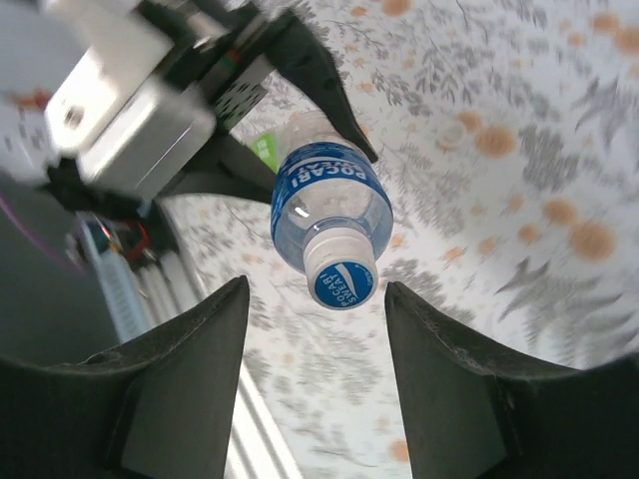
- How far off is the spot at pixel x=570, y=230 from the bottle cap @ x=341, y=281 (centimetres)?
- About 34.4 centimetres apart.
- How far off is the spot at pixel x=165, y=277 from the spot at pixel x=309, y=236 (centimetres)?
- About 38.8 centimetres apart.
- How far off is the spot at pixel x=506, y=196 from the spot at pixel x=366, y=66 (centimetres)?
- About 25.9 centimetres apart.
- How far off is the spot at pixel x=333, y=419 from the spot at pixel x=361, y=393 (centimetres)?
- About 3.9 centimetres apart.
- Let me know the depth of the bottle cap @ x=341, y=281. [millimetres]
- Looks like 157 millimetres.
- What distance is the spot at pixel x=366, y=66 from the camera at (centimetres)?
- Estimated at 53.4 centimetres.
